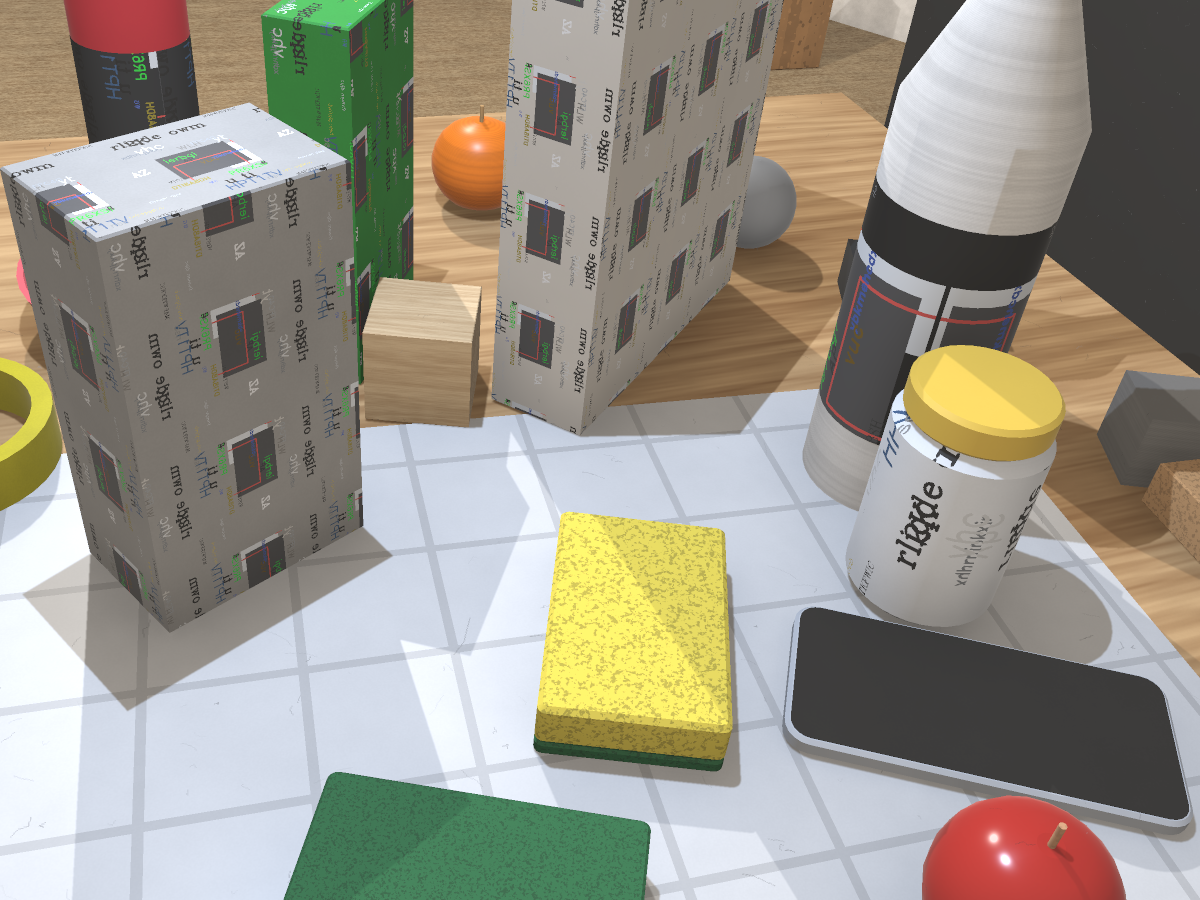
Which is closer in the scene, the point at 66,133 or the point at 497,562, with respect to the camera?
the point at 497,562

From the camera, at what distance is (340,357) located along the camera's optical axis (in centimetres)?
45.1

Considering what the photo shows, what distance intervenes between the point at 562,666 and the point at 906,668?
14.2 centimetres

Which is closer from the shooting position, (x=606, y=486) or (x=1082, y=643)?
(x=1082, y=643)

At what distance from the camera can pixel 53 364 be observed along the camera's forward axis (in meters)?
0.421

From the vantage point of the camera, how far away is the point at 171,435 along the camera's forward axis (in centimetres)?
40.8

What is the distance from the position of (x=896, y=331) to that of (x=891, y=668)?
140 mm

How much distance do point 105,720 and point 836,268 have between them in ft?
1.643

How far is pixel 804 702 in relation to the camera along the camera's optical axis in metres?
0.451

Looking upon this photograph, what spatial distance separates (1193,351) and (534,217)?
0.475 meters

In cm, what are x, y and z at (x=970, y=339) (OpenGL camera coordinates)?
(15.4, 4.6, -49.1)

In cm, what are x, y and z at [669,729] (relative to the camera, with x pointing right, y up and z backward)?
(2.5, -9.9, -41.7)

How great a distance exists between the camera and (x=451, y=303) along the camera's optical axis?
0.568 meters

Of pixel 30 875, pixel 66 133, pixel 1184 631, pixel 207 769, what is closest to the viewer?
pixel 30 875

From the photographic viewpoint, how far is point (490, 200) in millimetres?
729

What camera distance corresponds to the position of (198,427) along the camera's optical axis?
0.415 m

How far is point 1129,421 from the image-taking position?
591 mm

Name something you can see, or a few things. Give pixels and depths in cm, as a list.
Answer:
- sponge [637, 644]: 44.2 cm
- block [421, 352]: 54.8 cm
